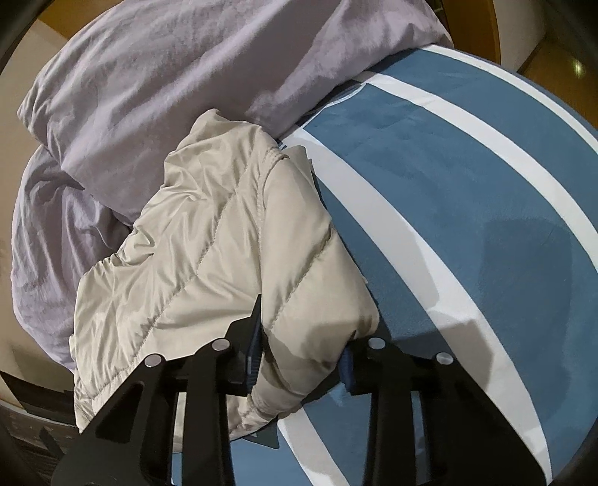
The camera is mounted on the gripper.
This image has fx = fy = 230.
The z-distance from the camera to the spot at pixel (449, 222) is 13.0 cm.
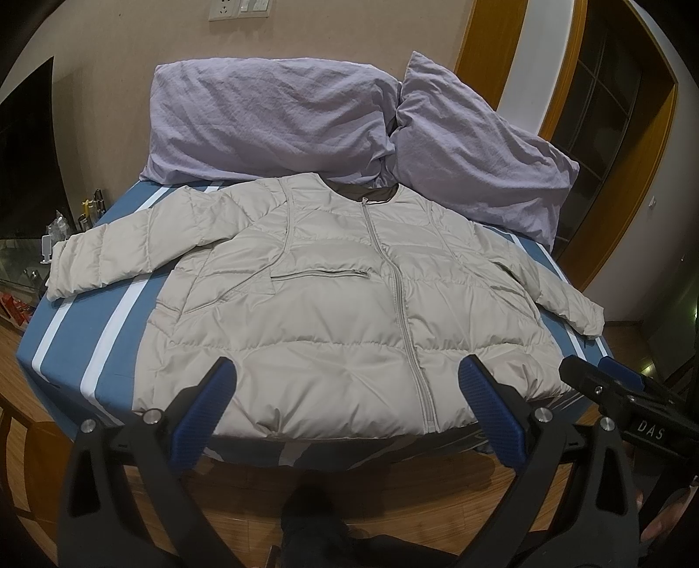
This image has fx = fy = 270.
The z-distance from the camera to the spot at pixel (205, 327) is 25.7 cm.
